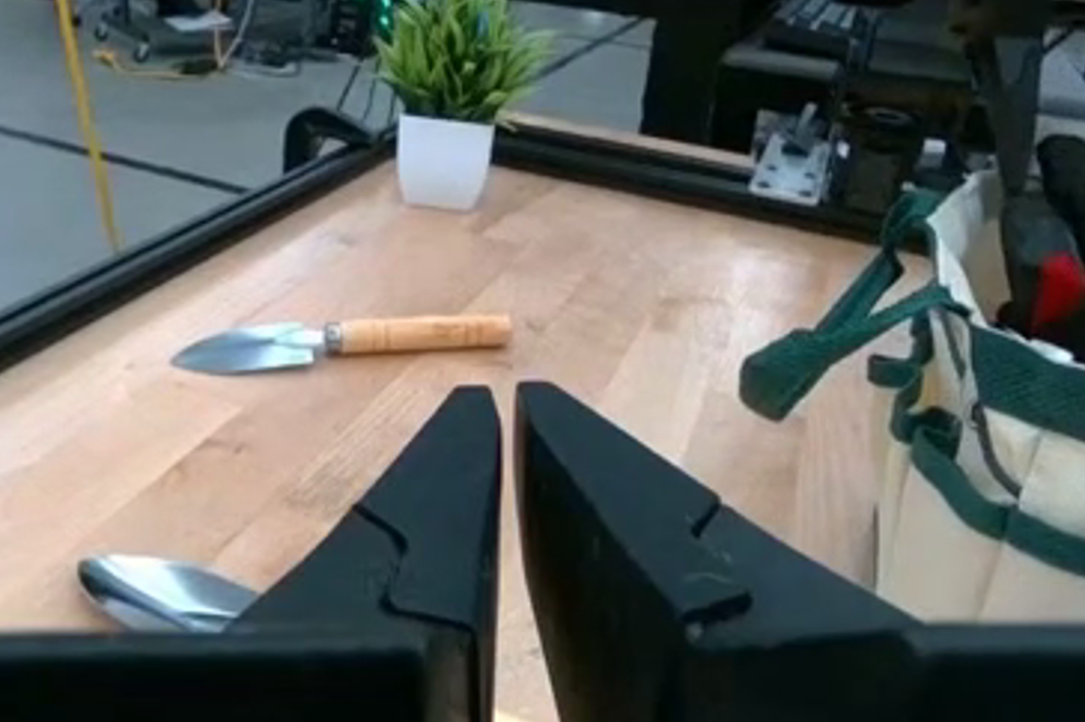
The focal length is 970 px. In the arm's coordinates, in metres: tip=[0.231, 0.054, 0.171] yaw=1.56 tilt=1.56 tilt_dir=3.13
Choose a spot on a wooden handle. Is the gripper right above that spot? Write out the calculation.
Wooden handle: at (403, 332)
Where the gripper would land: below the picture
Gap right in the picture ≈ 0.002 m
Gap up in the picture ≈ 0.352 m
Picture right, in the arm's axes = (cos(yaw), sin(yaw)) = (cos(1.56), sin(1.56)) = (0.011, 1.000)
Picture up, in the arm's axes = (-sin(yaw), cos(yaw)) = (-1.000, 0.011)
Move = gap right × picture right + gap up × picture up = 0.002 × (0.011, 1.000) + 0.352 × (-1.000, 0.011) = (-0.352, 0.006) m
Target = tip + move = (0.231, 0.054) + (-0.352, 0.006) = (-0.121, 0.060) m
Distance to move = √((-0.352)² + 0.006²) = 0.352 m
Lined up (within 0.02 m)? 0.352 ≥ 0.02, so no
